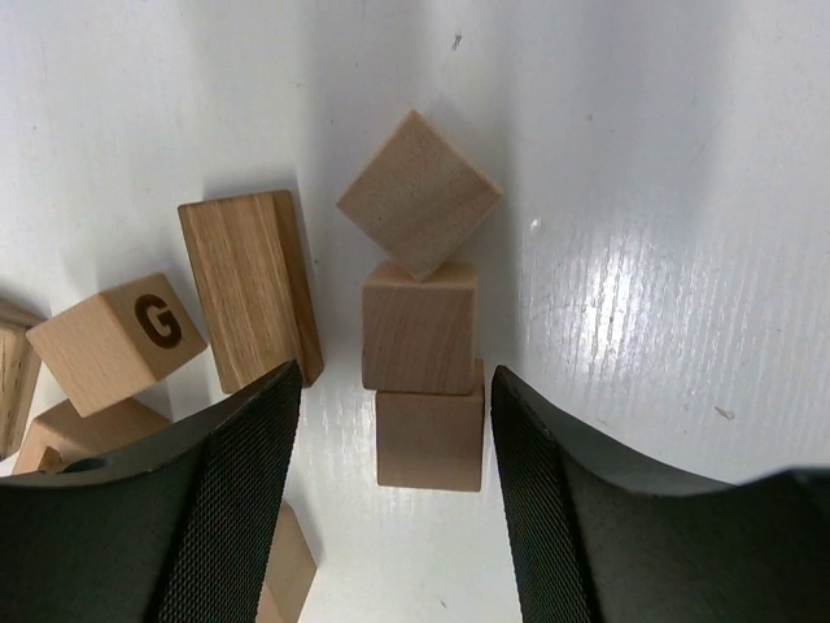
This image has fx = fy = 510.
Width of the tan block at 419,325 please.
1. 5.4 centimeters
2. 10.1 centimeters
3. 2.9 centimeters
3. 2.9 centimeters
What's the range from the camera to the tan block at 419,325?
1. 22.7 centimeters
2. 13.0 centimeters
2. 13.0 centimeters
